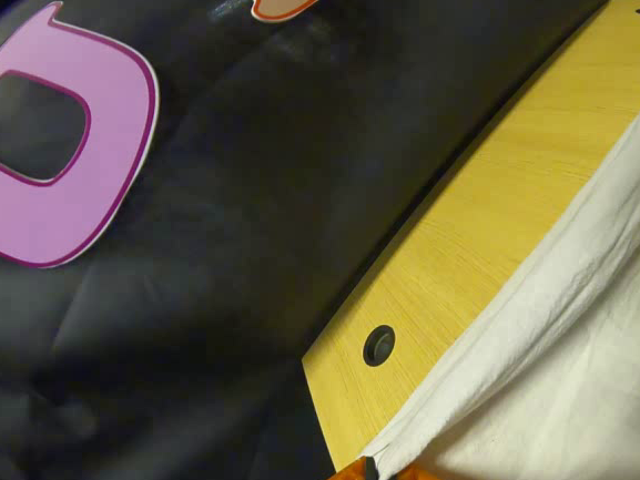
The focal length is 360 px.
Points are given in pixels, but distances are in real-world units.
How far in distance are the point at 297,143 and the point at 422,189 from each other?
191mm

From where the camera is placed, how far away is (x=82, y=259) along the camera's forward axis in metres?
0.360

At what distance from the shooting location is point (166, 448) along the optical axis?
1.370ft

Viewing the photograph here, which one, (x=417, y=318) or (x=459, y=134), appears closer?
(x=417, y=318)

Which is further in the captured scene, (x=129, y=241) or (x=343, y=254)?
(x=343, y=254)

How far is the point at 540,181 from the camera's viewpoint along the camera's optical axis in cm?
31.3

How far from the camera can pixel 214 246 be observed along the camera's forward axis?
427 millimetres

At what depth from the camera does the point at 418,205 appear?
495mm

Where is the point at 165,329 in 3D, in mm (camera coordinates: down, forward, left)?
(121, 424, 207)

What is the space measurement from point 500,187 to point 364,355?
275 mm

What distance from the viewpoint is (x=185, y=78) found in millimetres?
345

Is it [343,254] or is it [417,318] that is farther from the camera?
[343,254]

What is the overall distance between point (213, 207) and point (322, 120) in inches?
6.80

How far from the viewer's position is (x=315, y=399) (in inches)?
17.27

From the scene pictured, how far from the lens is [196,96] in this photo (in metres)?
0.358

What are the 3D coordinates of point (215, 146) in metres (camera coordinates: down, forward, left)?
(-0.125, 0.388, 0.122)

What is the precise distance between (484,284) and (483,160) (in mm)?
217

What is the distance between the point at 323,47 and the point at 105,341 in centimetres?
48.5

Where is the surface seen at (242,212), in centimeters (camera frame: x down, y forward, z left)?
(-4.0, 42.6, 9.4)

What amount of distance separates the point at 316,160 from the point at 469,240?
0.693 ft

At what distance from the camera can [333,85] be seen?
15.76 inches
